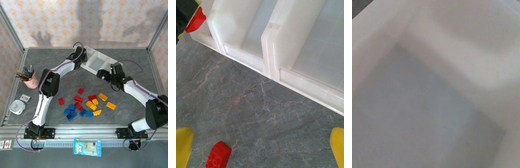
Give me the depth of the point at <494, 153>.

I'd estimate 8.2 in.

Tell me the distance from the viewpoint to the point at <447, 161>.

I'd estimate 7.4 in.

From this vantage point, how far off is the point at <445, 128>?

7.8 in or so.

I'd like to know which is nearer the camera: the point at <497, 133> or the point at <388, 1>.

the point at <388, 1>

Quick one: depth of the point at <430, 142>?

It's roughly 7.4 in from the lens.

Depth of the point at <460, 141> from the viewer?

Looks like 7.9 in.

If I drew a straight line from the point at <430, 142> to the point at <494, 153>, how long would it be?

Looks like 1.9 in.

